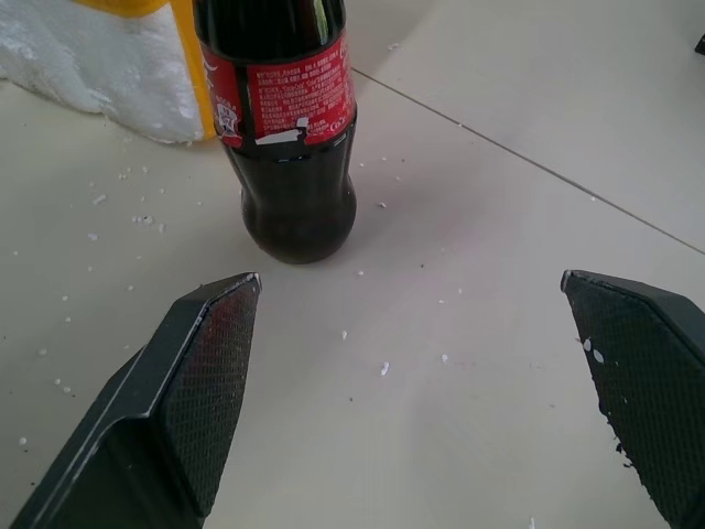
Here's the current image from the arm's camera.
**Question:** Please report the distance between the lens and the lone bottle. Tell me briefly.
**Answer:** Approximately 154mm.

